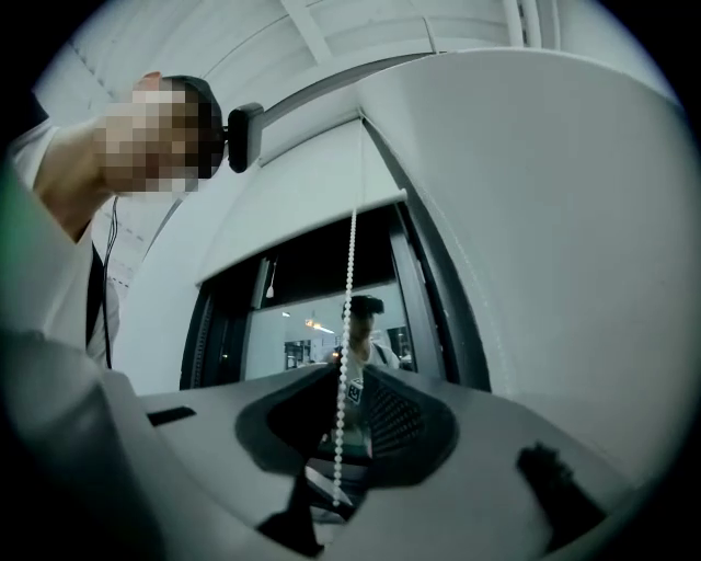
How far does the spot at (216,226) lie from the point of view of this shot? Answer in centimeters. 60.2 cm
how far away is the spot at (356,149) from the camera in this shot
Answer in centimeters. 49.1 cm
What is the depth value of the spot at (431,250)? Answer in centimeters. 23.9 cm
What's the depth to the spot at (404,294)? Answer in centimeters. 26.5 cm
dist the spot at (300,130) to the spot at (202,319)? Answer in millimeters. 1153 mm
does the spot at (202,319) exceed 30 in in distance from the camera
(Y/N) N
